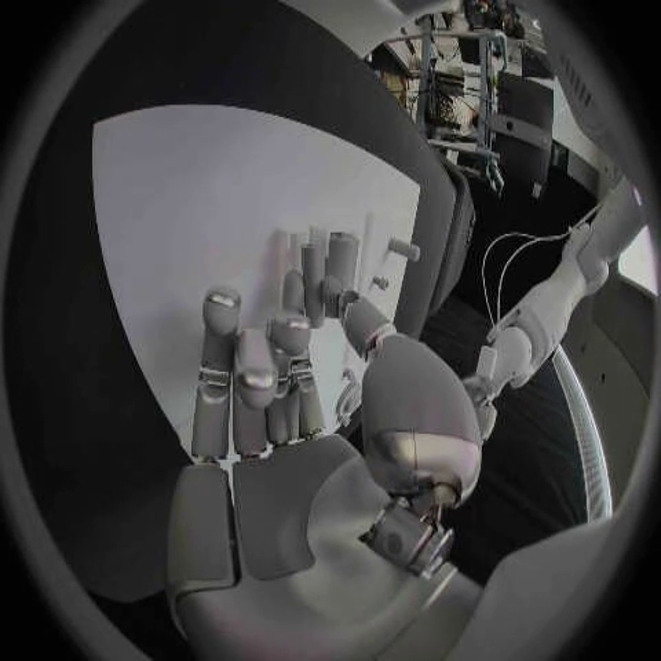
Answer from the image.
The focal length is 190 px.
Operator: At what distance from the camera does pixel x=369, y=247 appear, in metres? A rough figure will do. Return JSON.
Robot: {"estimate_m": 0.21}
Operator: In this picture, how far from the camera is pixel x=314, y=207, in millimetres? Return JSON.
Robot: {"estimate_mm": 141}
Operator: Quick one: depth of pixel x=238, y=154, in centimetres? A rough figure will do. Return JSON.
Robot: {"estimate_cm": 9}
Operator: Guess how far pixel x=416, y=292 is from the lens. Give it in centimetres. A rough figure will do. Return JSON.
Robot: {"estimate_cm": 46}
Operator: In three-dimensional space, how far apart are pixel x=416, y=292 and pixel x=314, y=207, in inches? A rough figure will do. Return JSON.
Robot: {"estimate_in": 16}
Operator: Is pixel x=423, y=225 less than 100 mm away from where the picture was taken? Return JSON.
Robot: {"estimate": false}
